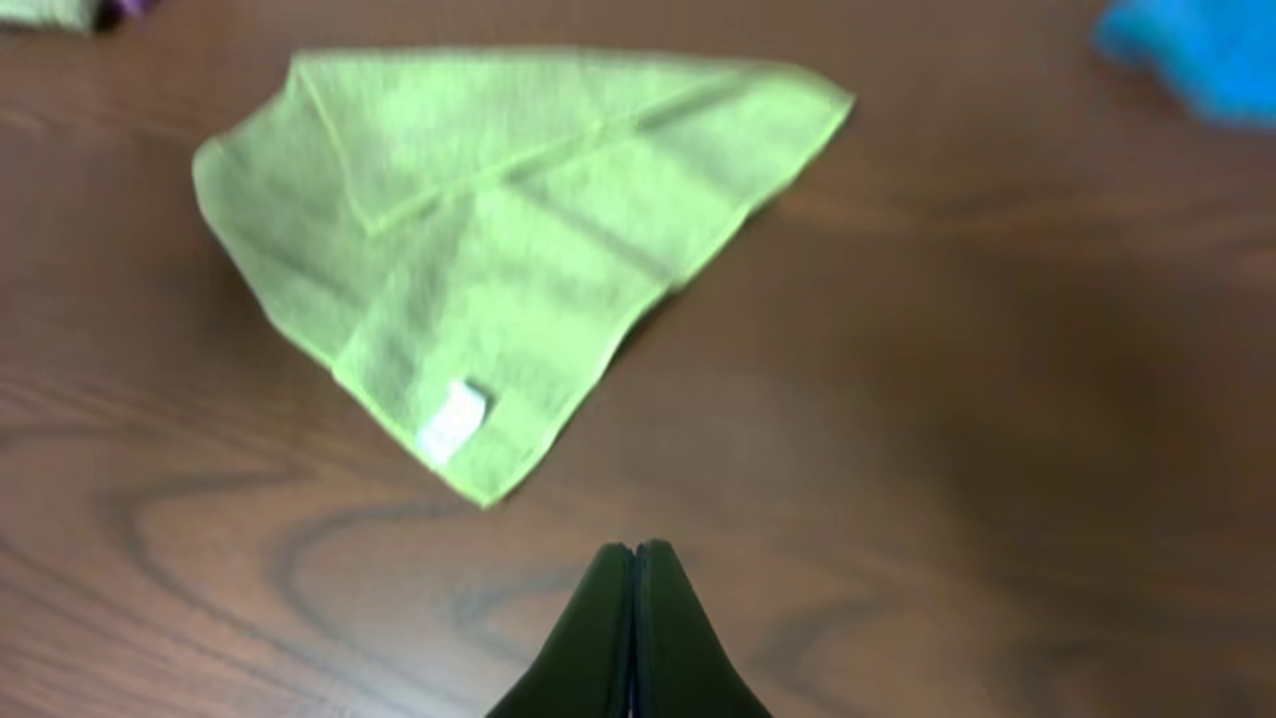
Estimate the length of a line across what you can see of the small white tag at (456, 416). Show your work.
Real span ~ 3.9 cm
Edge pixels: (430, 458), (475, 389)
Span in pixels = sqrt((475 - 430)**2 + (458 - 389)**2) = 82 px
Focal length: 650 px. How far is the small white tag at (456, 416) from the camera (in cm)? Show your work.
Distance = focal length * real span / span in pixels = 650 * 3.9 / 82 = 30.9 cm
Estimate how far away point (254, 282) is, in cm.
35.7
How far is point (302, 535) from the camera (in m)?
0.314
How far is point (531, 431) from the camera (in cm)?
31.3
